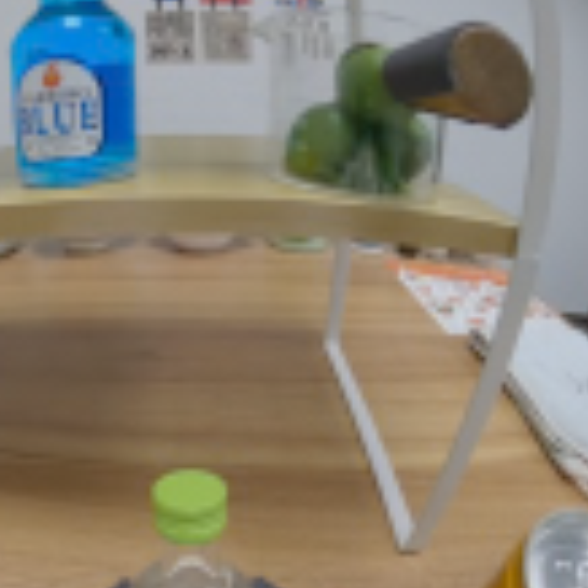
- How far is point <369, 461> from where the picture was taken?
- 26.2cm
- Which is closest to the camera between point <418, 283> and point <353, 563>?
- point <353, 563>
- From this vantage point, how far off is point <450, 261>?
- 64.1cm
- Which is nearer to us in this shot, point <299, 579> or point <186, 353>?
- point <299, 579>
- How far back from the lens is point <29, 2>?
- 143.0cm
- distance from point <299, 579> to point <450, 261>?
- 53.6cm
